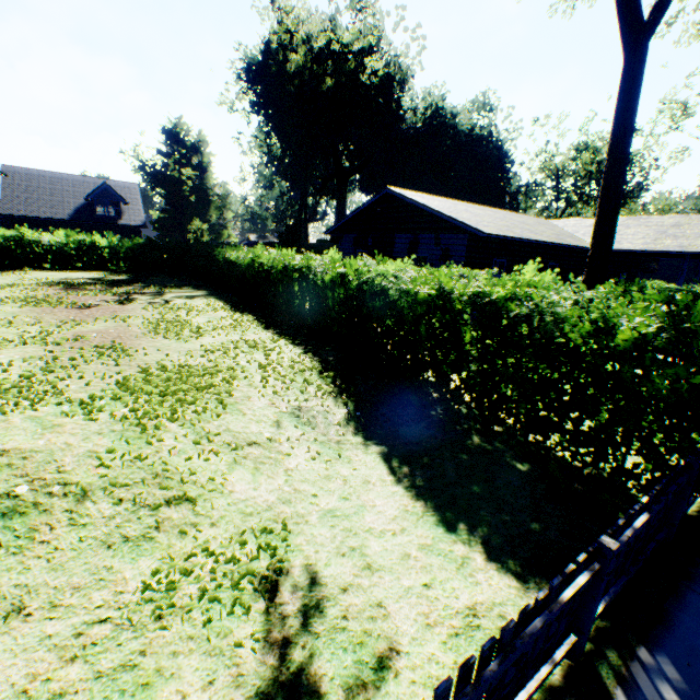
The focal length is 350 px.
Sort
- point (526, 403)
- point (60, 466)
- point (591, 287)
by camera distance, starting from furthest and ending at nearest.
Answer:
point (591, 287) > point (526, 403) > point (60, 466)

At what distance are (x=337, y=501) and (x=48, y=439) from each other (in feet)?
12.9

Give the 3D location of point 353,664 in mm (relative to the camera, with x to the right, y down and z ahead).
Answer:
(33, 2727, 3035)

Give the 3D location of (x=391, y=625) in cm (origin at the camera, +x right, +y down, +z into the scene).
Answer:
(40, 266, 338)

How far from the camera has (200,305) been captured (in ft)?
47.1

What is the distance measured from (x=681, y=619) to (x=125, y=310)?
15162 mm

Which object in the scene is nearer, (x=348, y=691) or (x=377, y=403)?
(x=348, y=691)

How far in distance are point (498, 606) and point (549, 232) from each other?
68.1 feet

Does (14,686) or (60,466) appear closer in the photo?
(14,686)

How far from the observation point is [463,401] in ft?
22.9

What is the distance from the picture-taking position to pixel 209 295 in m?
17.1

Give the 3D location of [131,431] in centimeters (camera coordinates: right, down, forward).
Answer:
(-297, 111, 477)

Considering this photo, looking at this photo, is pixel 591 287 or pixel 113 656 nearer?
pixel 113 656

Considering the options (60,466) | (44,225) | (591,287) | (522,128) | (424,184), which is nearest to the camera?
(60,466)

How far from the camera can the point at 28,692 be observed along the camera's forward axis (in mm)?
2697

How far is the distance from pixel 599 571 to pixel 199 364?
7238 millimetres

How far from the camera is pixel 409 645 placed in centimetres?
321

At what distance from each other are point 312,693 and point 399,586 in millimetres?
1293

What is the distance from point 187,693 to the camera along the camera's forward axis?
2760mm

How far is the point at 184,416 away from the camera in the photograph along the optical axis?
541 cm

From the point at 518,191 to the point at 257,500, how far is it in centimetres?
6288

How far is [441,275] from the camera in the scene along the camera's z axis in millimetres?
6832

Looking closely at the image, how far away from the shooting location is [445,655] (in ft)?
10.3
